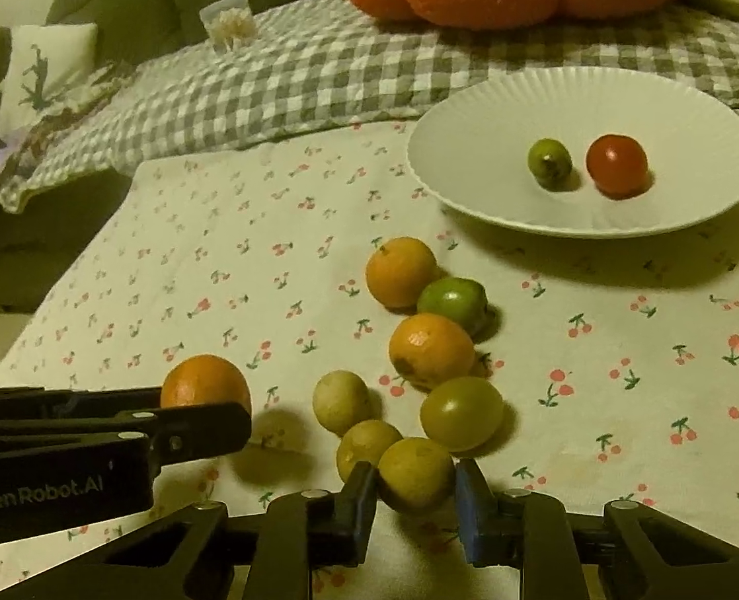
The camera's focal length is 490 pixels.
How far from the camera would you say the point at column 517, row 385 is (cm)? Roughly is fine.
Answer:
About 20 centimetres
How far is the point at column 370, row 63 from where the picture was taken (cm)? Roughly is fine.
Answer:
About 41 centimetres
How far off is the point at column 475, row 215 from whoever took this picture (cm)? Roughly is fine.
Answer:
About 22 centimetres
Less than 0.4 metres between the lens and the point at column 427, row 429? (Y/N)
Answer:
Y
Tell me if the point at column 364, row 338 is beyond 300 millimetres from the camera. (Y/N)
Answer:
N
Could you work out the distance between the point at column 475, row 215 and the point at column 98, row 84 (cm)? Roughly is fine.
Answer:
About 100 centimetres
